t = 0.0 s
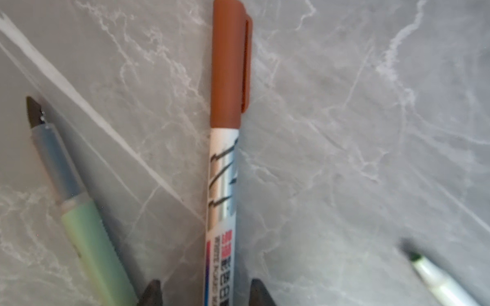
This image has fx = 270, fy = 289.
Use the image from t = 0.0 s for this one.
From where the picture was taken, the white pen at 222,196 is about 9.3 centimetres away.
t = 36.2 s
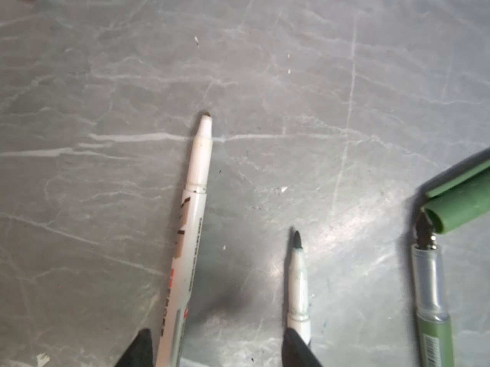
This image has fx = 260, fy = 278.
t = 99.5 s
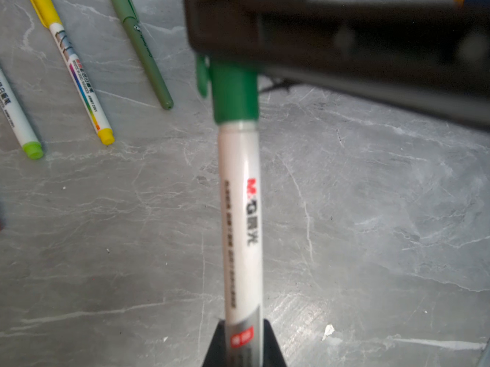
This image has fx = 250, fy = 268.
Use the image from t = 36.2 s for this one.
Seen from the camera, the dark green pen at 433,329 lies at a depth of 12.0 centimetres.
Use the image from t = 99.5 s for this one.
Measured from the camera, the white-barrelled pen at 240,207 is 5.8 centimetres away.
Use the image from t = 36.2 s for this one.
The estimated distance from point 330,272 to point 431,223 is 4.6 centimetres.
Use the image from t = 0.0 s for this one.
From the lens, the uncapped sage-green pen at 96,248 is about 9.1 centimetres away.
